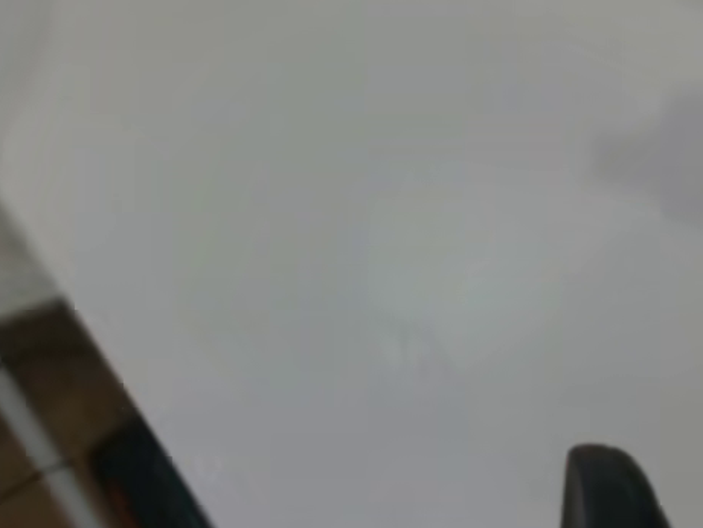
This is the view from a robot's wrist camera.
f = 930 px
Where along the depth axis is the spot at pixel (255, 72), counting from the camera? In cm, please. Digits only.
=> 53.9
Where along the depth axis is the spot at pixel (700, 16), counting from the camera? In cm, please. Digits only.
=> 42.3
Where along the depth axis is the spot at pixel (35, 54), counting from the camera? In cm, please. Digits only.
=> 61.2
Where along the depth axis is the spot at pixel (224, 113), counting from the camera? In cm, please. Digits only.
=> 55.6
